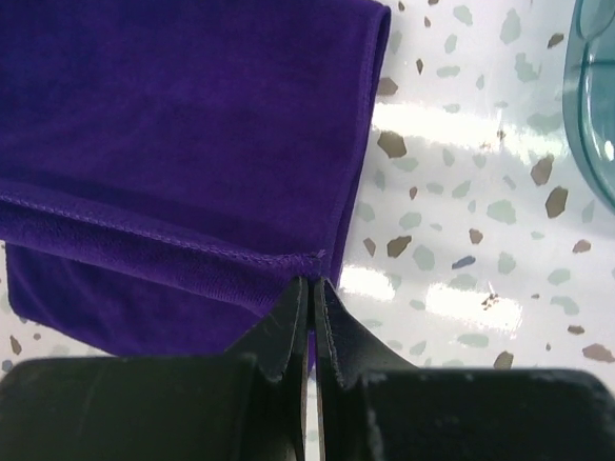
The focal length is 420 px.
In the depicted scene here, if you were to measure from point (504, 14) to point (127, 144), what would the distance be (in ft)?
0.855

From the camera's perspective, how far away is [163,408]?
0.031 m

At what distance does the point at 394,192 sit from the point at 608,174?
5.04 inches

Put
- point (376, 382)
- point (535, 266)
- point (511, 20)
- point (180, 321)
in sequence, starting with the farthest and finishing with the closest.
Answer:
1. point (180, 321)
2. point (535, 266)
3. point (511, 20)
4. point (376, 382)

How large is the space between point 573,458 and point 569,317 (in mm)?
297

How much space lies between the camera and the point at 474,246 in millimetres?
281

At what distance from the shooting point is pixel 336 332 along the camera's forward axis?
92 millimetres

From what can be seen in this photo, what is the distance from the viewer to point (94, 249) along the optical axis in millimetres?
199

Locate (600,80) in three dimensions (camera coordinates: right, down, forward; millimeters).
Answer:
(130, -66, 179)

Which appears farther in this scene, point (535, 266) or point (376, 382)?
point (535, 266)

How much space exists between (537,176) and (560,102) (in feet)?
0.153

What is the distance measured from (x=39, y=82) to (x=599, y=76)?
356mm

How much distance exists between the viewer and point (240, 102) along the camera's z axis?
0.284 metres

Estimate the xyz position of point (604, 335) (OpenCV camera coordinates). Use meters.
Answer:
(0.201, 0.071, 0.272)

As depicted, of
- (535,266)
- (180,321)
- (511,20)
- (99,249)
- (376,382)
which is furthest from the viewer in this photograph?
(180,321)

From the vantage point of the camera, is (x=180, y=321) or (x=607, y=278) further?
(x=180, y=321)

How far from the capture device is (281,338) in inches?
3.48

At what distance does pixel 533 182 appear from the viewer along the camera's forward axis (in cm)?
26.5

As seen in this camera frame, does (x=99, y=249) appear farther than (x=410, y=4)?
No

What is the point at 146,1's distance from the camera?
0.933 feet

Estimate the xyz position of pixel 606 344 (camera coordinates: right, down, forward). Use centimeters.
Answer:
(20.3, 7.8, 27.3)

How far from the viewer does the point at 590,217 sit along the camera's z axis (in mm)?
261

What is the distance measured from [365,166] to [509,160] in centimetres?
9.3
